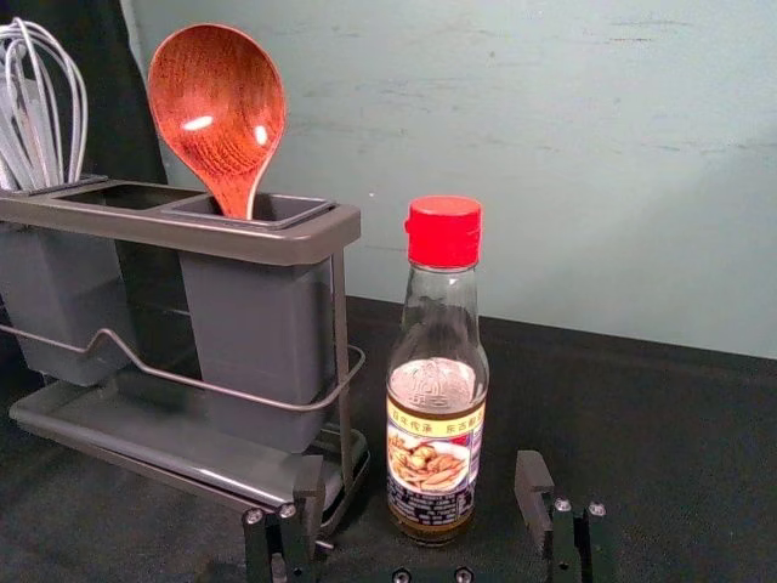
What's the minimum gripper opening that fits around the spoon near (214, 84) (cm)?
6.1

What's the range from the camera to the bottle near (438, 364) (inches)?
7.8

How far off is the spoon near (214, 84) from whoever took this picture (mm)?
224

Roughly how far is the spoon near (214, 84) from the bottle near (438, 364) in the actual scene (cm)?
16.6

